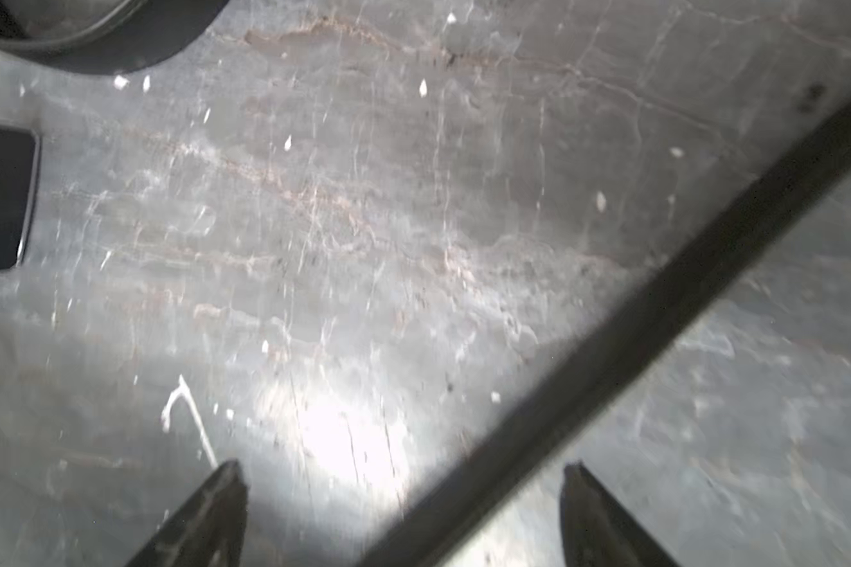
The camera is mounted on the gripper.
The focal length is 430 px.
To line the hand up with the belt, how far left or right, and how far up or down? Left by 8.8 cm, then up by 8.7 cm
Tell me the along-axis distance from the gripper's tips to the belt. 10.8 cm
